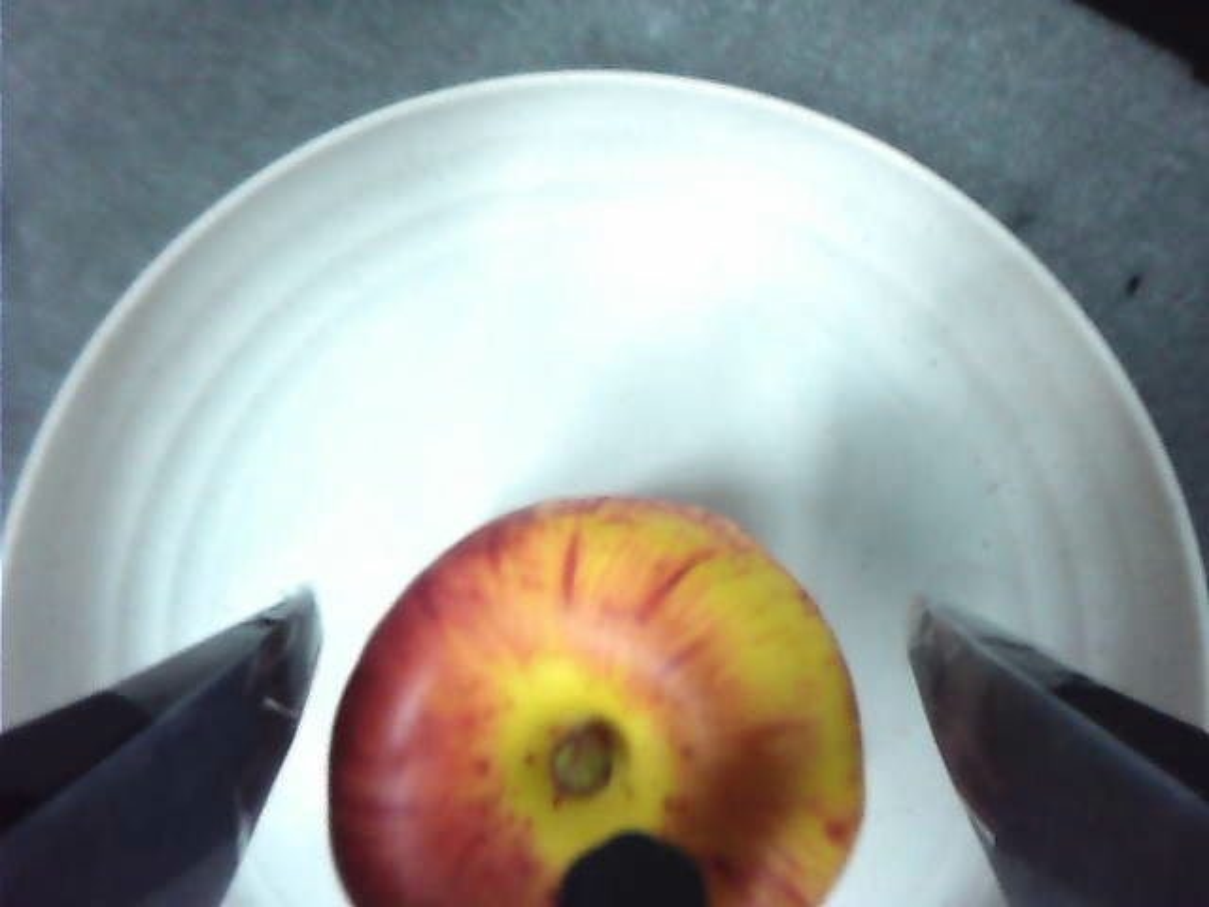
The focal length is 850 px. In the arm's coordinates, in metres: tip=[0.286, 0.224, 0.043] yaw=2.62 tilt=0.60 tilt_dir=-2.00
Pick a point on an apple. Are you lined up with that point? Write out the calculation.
Apple: pixel (601, 669)
Where the gripper would land if it went straight down: (619, 615)
Offset right in the picture ≈ 0.000 m
Offset up in the picture ≈ -0.008 m
Picture right, in the arm's axes = (cos(yaw), sin(yaw)) = (cos(2.62), sin(2.62)) = (-0.867, 0.498)
Picture up, in the arm's axes = (-sin(yaw), cos(yaw)) = (-0.498, -0.867)
Move = offset right × picture right + offset up × picture up = 0.000 × (-0.867, 0.498) + (-0.008) × (-0.498, -0.867) = (0.004, 0.007) m
Goal = tip + move = (0.286, 0.224) + (0.004, 0.007) = (0.290, 0.231) m
Distance to move = √(0.004² + 0.007²) = 0.008 m
Lined up (within 0.02 m)? 0.008 < 0.02, so yes
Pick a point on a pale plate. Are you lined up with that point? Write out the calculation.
Pale plate: pixel (505, 293)
Where the gripper would land if it went straight down: (619, 615)
Offset right in the picture ≈ -0.026 m
Offset up in the picture ≈ 0.065 m
Picture right, in the arm's axes = (cos(yaw), sin(yaw)) = (cos(2.62), sin(2.62)) = (-0.867, 0.498)
Picture up, in the arm's axes = (-sin(yaw), cos(yaw)) = (-0.498, -0.867)
Move = offset right × picture right + offset up × picture up = -0.026 × (-0.867, 0.498) + 0.065 × (-0.498, -0.867) = (-0.010, -0.069) m
Goal = tip + move = (0.286, 0.224) + (-0.010, -0.069) = (0.276, 0.155) m
Distance to move = √((-0.010)² + (-0.069)²) = 0.070 m
Lined up (within 0.02 m)? 0.070 ≥ 0.02, so no
